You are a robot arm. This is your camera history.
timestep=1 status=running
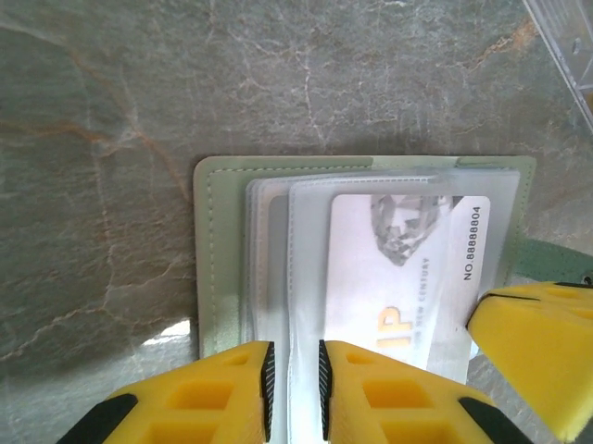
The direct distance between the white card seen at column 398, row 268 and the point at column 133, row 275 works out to 81 millimeters.
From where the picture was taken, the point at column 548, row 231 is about 209 millimeters away.
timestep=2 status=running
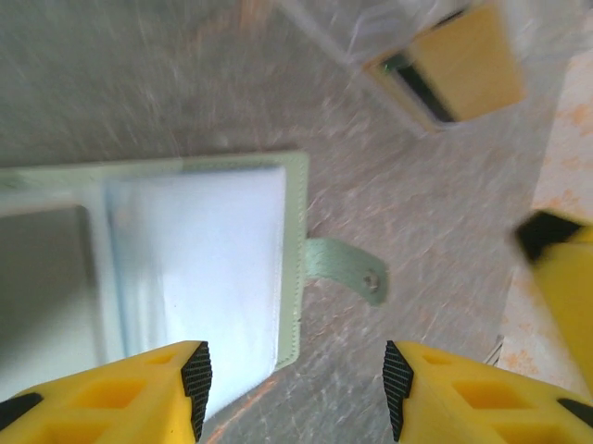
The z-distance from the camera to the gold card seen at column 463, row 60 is 166 millimeters.
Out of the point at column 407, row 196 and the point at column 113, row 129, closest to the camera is the point at column 113, row 129.
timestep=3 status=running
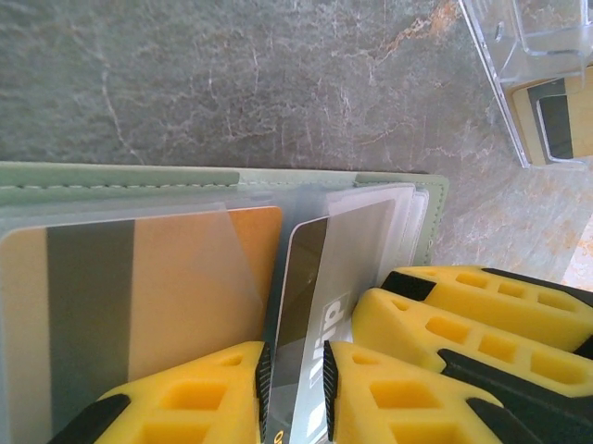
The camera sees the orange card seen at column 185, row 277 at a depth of 72 millimeters.
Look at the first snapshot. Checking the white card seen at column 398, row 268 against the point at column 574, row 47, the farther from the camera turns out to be the point at column 574, row 47.
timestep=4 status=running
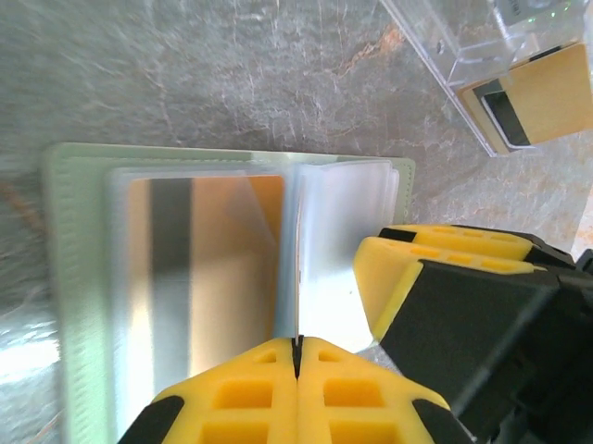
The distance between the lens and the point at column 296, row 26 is 124 millimeters.
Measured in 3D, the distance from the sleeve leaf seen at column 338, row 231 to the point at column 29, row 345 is 114 millimeters.
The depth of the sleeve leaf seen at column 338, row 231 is 160 millimeters.
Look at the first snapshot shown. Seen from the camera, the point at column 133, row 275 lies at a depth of 91 millimeters.
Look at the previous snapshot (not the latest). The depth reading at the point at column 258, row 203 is 83 millimeters.
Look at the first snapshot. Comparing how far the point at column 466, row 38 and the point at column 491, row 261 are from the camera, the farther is the point at column 491, row 261.
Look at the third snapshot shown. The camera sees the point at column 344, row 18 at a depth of 89 millimeters.
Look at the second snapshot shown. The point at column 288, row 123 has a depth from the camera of 151 millimeters.
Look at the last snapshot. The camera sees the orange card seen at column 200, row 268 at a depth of 118 millimeters.
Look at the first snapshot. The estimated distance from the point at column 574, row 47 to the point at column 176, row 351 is 211 millimeters.
